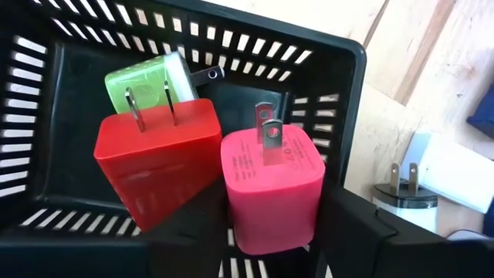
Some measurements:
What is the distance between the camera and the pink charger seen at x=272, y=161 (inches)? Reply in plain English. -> Seen from the camera, the pink charger seen at x=272, y=161 lies at a depth of 3in.
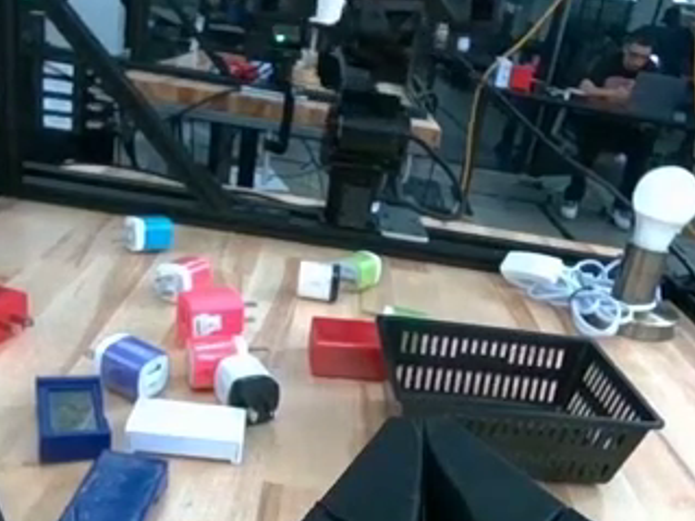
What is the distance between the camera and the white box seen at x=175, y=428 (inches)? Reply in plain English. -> Seen from the camera, the white box seen at x=175, y=428 lies at a depth of 15in.
